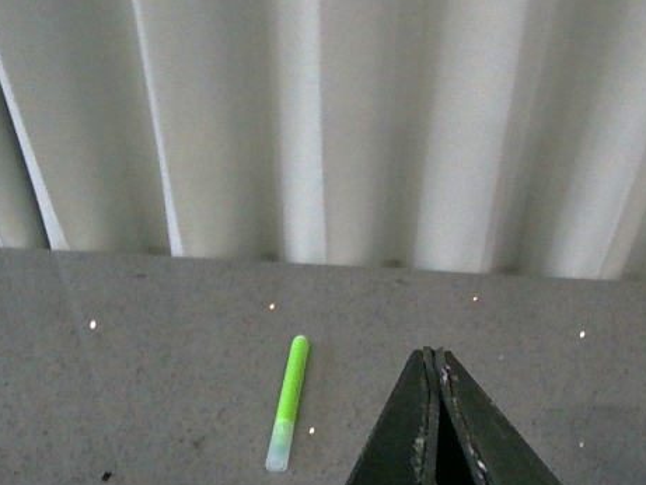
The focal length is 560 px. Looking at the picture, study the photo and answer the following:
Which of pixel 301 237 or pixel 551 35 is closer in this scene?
pixel 551 35

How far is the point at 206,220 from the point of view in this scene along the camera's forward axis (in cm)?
63.7

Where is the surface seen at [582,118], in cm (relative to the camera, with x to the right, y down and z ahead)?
(26.0, -12.5, 54.1)

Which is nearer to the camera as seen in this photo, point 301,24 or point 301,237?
point 301,24

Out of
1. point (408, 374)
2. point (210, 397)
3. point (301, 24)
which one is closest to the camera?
point (408, 374)

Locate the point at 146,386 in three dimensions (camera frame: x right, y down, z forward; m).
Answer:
(-0.148, 0.121, 0.482)

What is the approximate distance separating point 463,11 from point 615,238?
29.2 centimetres

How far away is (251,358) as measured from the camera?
50.6cm

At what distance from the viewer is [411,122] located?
22.02 inches

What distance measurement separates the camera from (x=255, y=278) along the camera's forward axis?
617mm

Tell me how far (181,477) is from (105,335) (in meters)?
0.187

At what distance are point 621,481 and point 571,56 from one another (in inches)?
15.07

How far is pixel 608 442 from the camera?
1.383ft

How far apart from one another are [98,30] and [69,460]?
1.268 feet

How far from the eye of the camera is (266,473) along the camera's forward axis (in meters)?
0.403

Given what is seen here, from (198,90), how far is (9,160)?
8.85 inches

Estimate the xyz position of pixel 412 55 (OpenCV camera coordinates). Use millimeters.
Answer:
(84, -175, 522)

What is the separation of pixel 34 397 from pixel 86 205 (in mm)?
237

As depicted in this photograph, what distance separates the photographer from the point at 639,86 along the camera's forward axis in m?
0.489

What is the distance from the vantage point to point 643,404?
17.85 inches

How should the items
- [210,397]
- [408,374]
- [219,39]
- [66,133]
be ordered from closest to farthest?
1. [408,374]
2. [210,397]
3. [219,39]
4. [66,133]

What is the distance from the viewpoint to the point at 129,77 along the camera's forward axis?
57.6 centimetres
